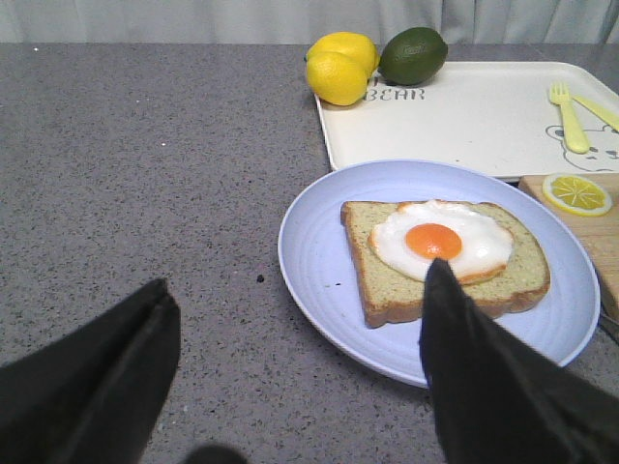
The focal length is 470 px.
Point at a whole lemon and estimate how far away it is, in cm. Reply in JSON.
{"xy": [336, 77], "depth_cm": 52.9}
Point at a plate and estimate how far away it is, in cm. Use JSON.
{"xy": [316, 266], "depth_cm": 36.3}
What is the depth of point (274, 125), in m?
0.534
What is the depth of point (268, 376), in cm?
29.7
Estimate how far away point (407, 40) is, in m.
0.580
